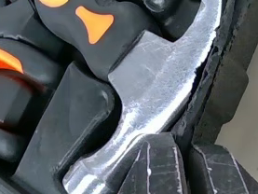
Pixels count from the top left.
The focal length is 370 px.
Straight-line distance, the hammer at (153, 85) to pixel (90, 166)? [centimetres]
3.6
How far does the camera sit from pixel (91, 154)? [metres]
0.133
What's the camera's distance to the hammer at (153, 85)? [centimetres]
12.3
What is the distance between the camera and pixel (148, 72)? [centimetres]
12.7
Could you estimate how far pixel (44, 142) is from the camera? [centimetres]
14.7
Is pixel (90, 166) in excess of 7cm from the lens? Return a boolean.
True
